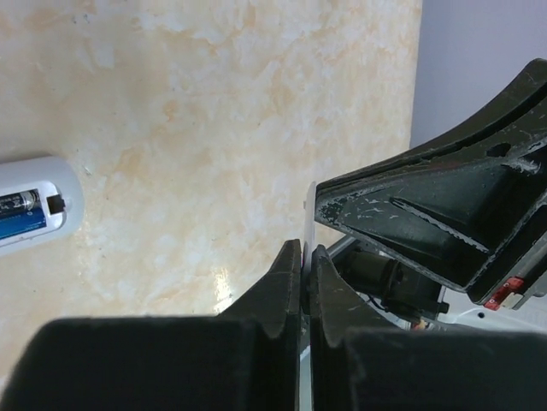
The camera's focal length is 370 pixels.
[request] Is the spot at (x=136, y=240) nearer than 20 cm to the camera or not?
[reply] no
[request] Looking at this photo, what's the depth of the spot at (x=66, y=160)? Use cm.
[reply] roughly 22.7 cm
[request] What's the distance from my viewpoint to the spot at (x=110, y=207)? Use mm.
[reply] roughly 254 mm
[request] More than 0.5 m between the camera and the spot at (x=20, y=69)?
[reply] no
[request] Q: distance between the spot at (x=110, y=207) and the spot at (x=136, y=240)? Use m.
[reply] roughly 0.033 m
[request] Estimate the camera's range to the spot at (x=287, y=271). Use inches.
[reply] roughly 4.4 in
